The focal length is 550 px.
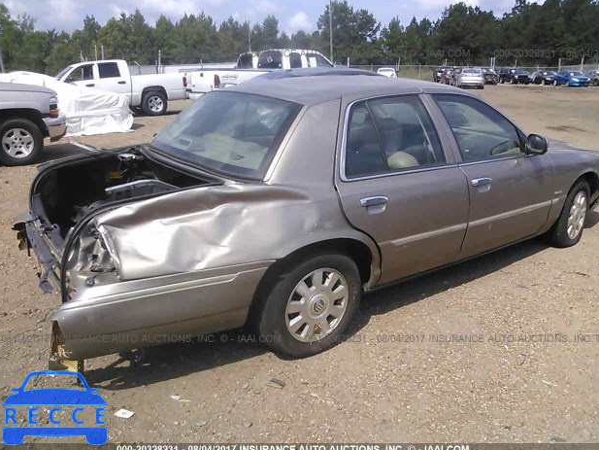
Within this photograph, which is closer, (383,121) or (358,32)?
(383,121)

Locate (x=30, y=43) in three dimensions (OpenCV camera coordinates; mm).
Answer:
(-21587, -14573, 43748)

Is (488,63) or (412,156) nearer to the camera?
(412,156)

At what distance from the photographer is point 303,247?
314 centimetres

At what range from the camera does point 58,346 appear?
2873mm

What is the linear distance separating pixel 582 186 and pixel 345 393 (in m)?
3.47

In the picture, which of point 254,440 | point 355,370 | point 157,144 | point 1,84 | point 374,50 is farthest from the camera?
point 374,50

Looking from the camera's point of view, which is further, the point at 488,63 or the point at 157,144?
the point at 488,63

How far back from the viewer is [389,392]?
3102 mm

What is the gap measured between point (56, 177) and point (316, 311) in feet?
7.28

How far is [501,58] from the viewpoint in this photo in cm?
7426

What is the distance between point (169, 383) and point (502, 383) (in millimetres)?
1938

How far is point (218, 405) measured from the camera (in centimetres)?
297

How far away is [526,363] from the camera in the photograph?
3.39m

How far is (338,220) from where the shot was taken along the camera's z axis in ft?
10.7

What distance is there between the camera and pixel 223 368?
3310mm

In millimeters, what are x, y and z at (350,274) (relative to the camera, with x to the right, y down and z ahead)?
(327, 314, 3469)

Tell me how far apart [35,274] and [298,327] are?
8.43ft

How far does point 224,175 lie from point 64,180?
1565mm

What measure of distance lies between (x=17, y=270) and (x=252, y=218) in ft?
9.16

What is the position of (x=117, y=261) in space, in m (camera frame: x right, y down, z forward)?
(-0.90, 0.18, 2.69)

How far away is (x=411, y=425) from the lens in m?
2.84

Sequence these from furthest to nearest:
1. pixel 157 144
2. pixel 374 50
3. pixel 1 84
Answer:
pixel 374 50, pixel 1 84, pixel 157 144
